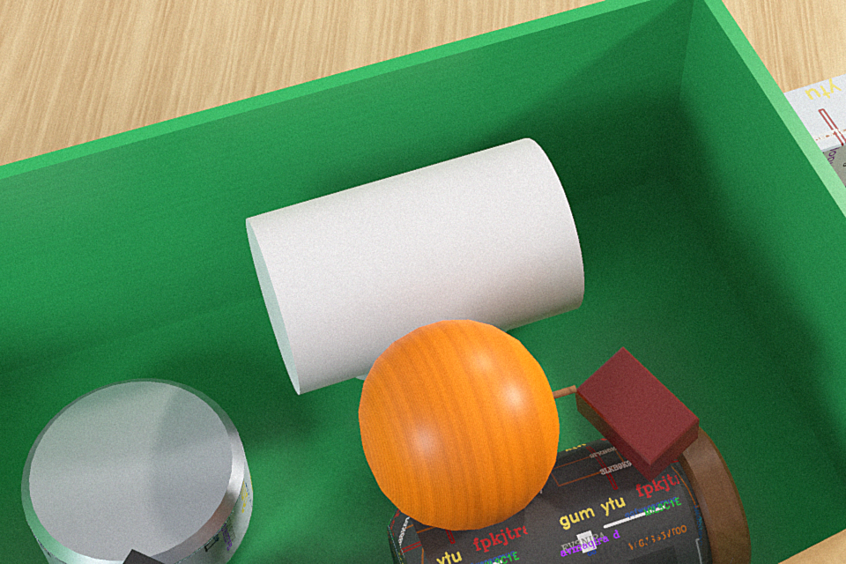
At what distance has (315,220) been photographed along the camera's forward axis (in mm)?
557

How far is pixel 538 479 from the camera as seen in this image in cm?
49.6

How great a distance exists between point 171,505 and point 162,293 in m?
0.107

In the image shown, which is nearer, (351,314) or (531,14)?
(351,314)

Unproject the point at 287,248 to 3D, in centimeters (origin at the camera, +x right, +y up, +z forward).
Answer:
(-4.9, 1.2, 54.9)

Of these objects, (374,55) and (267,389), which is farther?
(374,55)

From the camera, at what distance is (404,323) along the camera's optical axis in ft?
1.823

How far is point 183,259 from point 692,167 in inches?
8.74

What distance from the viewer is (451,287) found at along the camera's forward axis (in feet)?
1.821

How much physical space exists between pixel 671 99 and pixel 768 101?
0.293 feet

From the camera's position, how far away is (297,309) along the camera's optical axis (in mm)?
544

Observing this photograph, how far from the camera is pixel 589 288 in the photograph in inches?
26.13

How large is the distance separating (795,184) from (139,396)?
10.37 inches

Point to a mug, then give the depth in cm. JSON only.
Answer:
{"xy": [416, 259], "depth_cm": 55.1}

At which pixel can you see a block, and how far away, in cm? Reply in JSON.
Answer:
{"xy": [636, 414], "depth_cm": 51.8}

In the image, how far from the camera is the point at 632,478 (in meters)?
0.533

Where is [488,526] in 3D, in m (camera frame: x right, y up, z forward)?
(0.022, -0.084, 0.524)

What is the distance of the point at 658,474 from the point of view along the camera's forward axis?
1.744 ft

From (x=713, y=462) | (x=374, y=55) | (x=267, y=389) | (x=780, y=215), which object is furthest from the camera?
(x=374, y=55)
